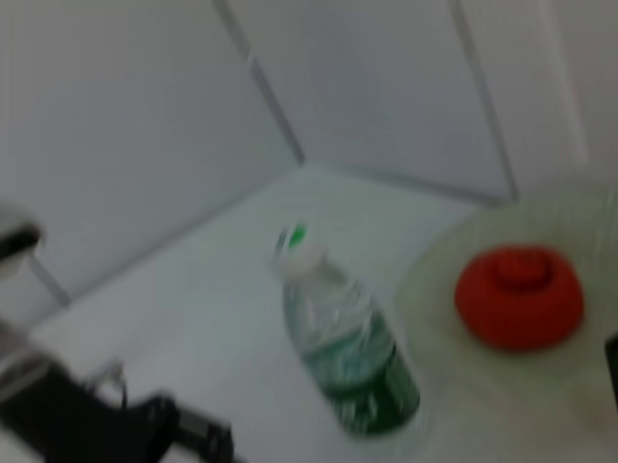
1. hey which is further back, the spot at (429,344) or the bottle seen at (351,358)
The spot at (429,344)
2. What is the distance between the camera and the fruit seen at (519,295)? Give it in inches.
About 15.7 inches
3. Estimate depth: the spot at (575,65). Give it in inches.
About 16.9 inches
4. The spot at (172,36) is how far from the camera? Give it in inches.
About 30.5 inches
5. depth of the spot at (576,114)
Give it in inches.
About 18.0 inches
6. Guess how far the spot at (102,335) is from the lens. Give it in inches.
About 26.3 inches
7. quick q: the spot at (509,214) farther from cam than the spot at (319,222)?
No
